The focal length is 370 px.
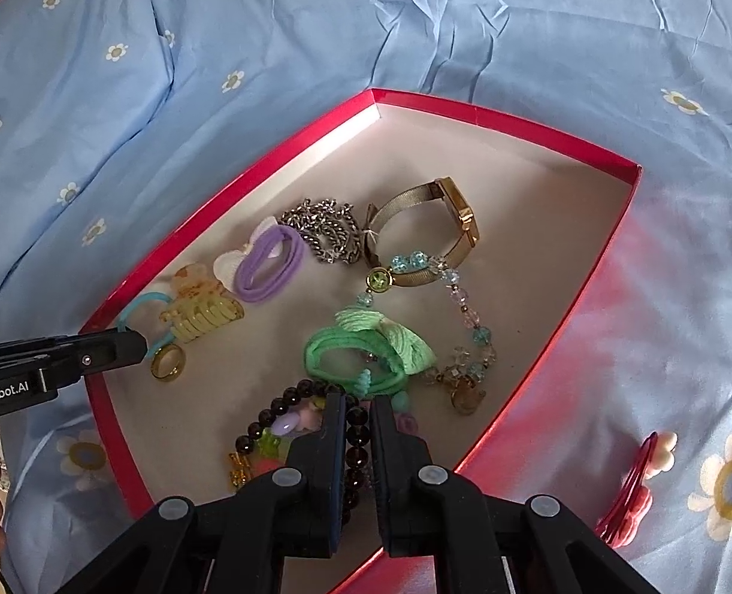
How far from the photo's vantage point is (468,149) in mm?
229

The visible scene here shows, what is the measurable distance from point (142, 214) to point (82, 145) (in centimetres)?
37.0

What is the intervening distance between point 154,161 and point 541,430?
1.710ft

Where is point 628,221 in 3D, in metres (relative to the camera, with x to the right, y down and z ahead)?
(0.145, -0.043, 0.163)

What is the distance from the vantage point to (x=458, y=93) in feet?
0.935

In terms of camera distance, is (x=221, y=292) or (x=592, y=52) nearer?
(x=221, y=292)

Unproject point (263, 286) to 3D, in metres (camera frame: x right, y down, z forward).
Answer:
(-0.055, -0.006, 0.192)

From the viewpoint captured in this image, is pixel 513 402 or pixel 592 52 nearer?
pixel 513 402

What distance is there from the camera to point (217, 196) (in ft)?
0.735

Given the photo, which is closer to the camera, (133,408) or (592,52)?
(133,408)

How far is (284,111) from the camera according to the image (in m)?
0.375

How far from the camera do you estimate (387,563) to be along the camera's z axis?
100 millimetres

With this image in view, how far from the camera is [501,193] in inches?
7.77

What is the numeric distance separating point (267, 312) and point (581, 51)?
381 mm

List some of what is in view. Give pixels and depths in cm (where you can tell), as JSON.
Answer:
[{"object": "silver chain", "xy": [324, 231]}, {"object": "green hair tie", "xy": [363, 351]}, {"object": "purple hair tie", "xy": [264, 261]}, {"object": "watch", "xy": [450, 225]}, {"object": "pale flower", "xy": [662, 455]}, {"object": "red box", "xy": [237, 198], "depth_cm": 23.4}]

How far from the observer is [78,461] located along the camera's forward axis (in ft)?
0.495

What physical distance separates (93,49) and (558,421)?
3.026 feet

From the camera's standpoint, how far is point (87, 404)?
18.0cm
